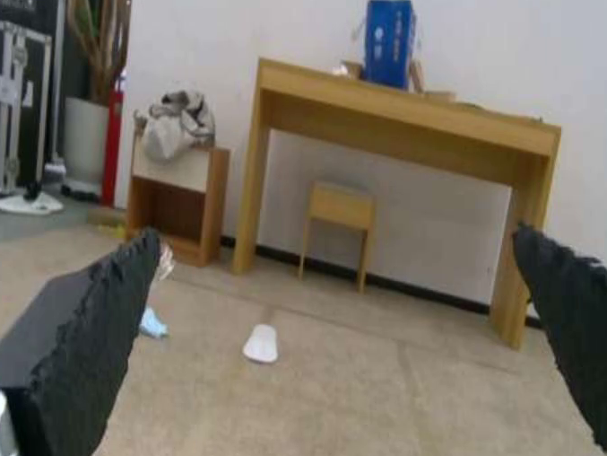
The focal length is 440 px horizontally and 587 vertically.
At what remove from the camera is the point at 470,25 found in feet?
7.595

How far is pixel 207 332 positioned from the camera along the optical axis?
146.0 centimetres

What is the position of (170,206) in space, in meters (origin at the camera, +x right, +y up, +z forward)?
(-0.701, 0.087, 2.312)

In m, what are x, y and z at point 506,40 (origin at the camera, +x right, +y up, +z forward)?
(1.064, 0.735, 2.300)

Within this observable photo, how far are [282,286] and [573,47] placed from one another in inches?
69.23

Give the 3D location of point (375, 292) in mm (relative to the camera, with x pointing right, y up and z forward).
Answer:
(384, -257, 2323)

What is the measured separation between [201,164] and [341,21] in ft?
3.238

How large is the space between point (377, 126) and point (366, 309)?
71.9 centimetres

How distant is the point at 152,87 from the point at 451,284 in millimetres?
1913

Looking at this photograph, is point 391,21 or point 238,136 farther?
point 238,136

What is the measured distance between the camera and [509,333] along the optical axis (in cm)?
202.0

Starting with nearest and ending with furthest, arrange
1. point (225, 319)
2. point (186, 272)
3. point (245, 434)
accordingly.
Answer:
point (245, 434)
point (225, 319)
point (186, 272)

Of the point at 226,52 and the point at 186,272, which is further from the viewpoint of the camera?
the point at 226,52

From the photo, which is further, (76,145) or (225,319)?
(76,145)

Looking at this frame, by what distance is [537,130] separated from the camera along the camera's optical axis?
193.6 centimetres

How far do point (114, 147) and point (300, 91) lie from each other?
4.447 feet

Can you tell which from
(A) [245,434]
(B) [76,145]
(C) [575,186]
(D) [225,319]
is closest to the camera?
(A) [245,434]

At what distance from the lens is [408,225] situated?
243.9 centimetres

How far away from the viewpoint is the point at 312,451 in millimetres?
989

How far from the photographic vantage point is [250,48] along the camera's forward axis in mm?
2474

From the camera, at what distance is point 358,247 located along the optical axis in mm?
2465

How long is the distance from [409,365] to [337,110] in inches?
42.85

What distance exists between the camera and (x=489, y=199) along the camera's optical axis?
2.374 m
